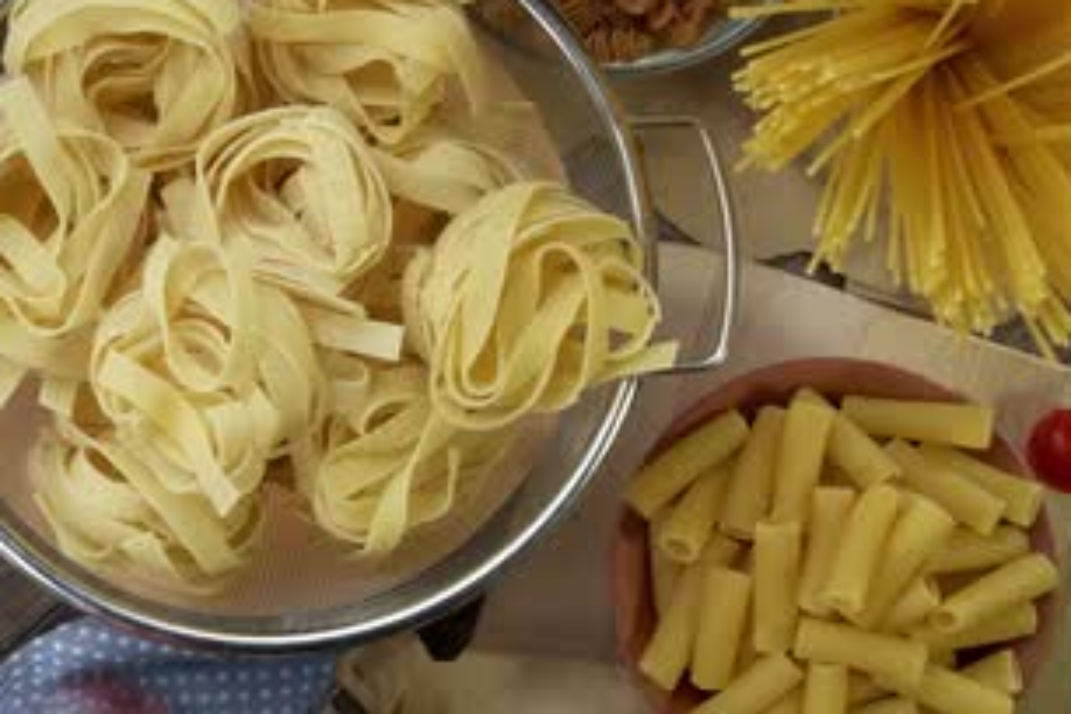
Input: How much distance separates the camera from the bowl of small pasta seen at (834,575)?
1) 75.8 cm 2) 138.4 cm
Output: 1)
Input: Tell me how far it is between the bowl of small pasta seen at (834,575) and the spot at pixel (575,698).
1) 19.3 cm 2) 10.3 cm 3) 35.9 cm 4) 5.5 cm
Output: 2)
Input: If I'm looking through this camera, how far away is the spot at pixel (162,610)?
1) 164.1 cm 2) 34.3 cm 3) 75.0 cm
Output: 3)
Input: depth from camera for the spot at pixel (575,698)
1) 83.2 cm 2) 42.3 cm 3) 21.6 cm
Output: 1)
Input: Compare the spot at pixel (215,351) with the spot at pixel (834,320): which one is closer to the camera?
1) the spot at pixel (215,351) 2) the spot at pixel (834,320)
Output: 1)
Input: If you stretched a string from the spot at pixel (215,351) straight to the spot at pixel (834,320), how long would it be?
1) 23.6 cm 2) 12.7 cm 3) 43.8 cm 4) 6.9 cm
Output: 1)
